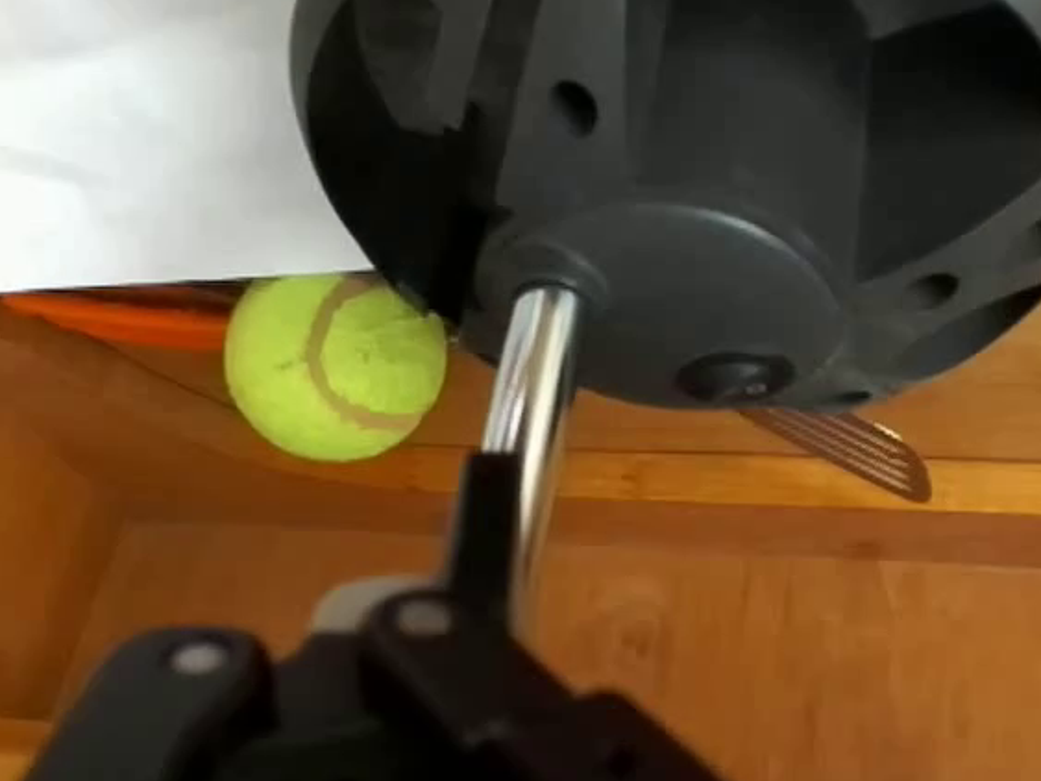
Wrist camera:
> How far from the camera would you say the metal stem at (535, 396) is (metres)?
0.233 metres
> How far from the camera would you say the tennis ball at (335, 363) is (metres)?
0.371 metres
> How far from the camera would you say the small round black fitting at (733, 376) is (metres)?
0.253 metres
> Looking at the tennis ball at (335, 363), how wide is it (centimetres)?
6.3 centimetres
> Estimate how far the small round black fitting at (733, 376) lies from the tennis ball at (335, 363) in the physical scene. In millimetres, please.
151 millimetres
